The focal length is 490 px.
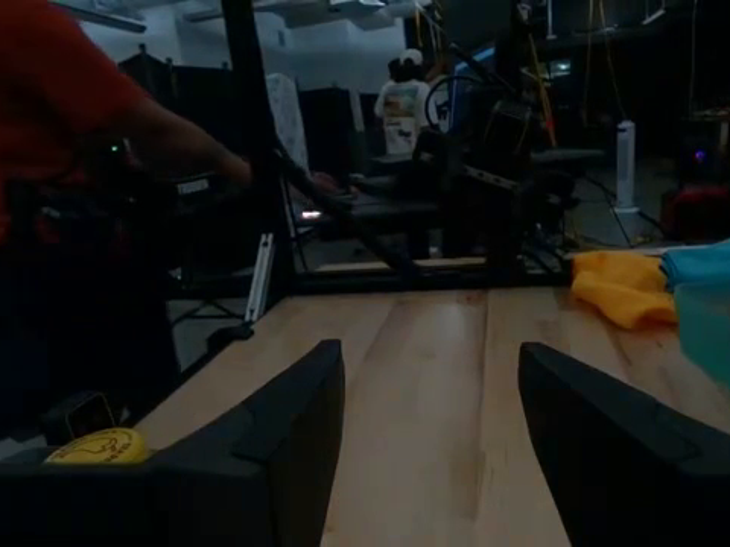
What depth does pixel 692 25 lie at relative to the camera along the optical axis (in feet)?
12.91

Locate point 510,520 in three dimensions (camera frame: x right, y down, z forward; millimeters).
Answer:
(93, 158, 310)

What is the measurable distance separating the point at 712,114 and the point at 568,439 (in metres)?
5.03

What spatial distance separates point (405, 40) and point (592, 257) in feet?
14.79

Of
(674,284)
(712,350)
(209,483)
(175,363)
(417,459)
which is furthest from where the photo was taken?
(175,363)

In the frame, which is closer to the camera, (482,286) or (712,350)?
(712,350)

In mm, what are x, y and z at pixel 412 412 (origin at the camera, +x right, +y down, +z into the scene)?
(44, 125, 445)

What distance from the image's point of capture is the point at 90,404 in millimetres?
457

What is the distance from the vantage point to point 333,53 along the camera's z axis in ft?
15.53

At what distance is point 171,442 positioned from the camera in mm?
454

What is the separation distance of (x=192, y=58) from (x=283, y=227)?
4810 mm

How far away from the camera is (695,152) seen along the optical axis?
4.07 m

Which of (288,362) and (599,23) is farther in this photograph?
(599,23)

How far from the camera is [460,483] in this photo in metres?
0.35

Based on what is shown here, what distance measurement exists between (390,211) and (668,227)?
3650mm

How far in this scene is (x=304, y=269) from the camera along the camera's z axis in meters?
0.91

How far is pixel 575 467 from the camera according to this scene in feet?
0.26

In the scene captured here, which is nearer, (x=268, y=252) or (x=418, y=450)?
(x=418, y=450)

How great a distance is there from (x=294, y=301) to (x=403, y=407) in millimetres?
387

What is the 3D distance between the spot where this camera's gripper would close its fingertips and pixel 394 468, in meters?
0.30

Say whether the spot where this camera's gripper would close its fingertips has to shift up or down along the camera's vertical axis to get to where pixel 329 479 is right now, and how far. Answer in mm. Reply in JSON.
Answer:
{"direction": "down", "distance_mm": 18}

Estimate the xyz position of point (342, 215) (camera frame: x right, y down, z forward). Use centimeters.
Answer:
(-3.3, -9.0, 77.2)

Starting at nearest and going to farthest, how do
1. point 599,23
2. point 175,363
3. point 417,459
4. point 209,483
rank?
point 209,483 → point 417,459 → point 175,363 → point 599,23

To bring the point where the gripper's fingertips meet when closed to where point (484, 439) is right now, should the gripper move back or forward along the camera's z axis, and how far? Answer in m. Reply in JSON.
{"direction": "forward", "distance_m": 0.285}

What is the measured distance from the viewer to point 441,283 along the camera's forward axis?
0.77 m

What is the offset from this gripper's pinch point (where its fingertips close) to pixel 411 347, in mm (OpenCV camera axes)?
(38, 67, 467)

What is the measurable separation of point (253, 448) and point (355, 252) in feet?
3.00
